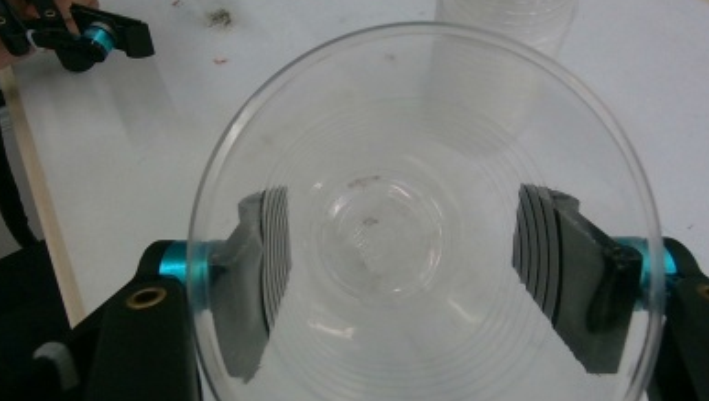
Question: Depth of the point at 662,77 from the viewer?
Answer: 28cm

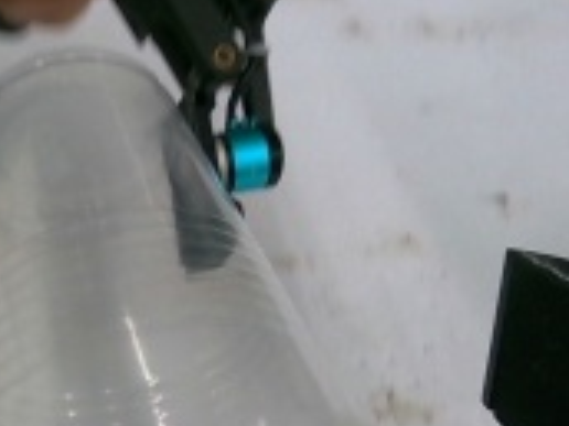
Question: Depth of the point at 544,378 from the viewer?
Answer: 10cm

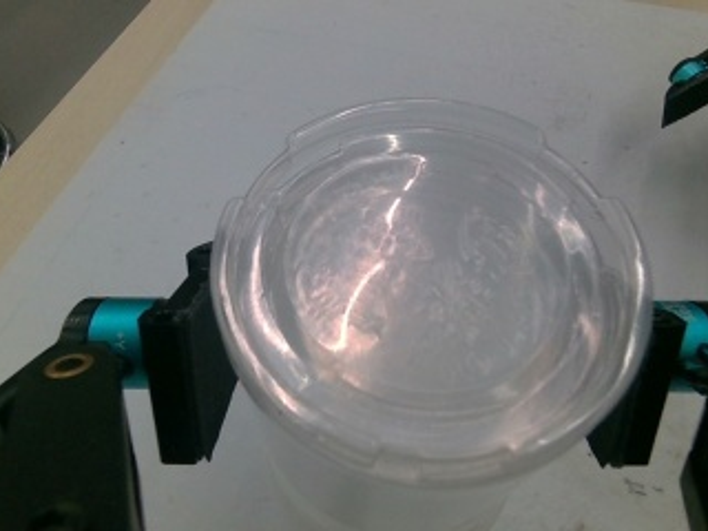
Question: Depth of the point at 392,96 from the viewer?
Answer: 34cm

